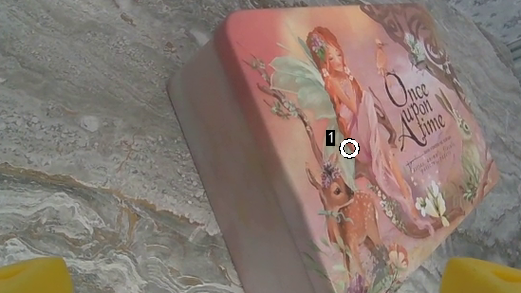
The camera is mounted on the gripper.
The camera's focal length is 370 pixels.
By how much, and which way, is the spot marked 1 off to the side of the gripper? Roughly 5.7 centimeters to the right for the spot marked 1.
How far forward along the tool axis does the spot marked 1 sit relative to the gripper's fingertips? 13.0 centimeters ahead.
